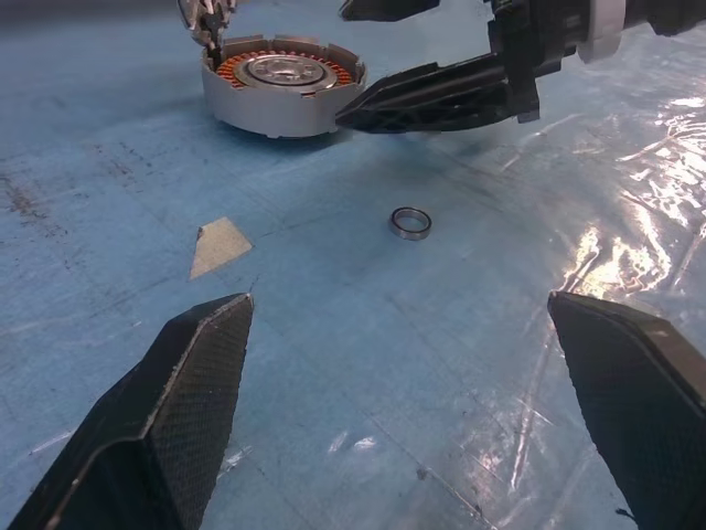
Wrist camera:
Query: distance from camera to pixel <594, 337>?
[A] 43 millimetres [B] 84 millimetres
Result: [B]
Query: Checking: how far is pixel <253, 435> from my camera right now?
[A] 126 millimetres [B] 270 millimetres
Result: [A]
Query: depth of pixel <420, 309>
[A] 168 millimetres [B] 357 millimetres
Result: [A]
Query: Which one is deeper in the image, pixel <278, 136> or pixel <287, 491>?
[A] pixel <278, 136> [B] pixel <287, 491>
Result: [A]
Query: Depth estimate for pixel <93, 183>, please.
[A] 115 millimetres [B] 206 millimetres [C] 64 millimetres [D] 369 millimetres
Result: [B]
Query: What distance separates pixel <420, 309> from pixel <253, 435>?
[A] 135 millimetres [B] 76 millimetres
Result: [B]
